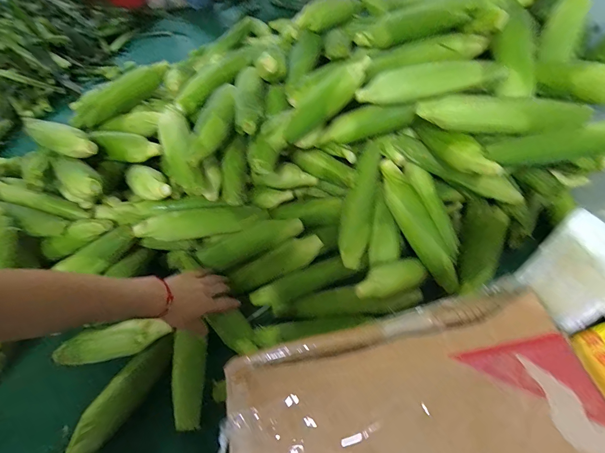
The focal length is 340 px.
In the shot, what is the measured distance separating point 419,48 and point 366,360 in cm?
56.6

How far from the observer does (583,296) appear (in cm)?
29.1

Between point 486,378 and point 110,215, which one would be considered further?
point 110,215

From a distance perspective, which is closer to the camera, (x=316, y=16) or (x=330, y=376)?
(x=330, y=376)

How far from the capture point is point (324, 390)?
0.960 ft

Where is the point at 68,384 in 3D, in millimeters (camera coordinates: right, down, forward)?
(-426, 288, 612)

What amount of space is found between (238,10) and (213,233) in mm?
1497

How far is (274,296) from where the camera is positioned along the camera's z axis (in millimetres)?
643

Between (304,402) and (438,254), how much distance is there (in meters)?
0.40

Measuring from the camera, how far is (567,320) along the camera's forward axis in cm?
31.9

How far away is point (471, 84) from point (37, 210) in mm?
807

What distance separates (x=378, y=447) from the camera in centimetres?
26.9

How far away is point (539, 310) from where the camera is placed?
32.1 cm

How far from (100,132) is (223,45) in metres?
0.66

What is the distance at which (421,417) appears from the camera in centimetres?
27.9

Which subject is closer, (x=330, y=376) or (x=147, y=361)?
(x=330, y=376)

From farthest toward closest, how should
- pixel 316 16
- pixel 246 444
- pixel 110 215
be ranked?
pixel 316 16, pixel 110 215, pixel 246 444

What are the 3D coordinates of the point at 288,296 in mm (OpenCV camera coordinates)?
(-27, 134, 642)

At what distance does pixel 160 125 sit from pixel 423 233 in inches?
20.87

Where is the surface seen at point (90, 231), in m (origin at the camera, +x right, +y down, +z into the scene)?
(-0.383, 0.009, 0.609)

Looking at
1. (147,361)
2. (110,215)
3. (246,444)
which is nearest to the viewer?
(246,444)

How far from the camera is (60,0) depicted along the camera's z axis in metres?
1.37

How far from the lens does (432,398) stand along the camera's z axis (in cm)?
28.7
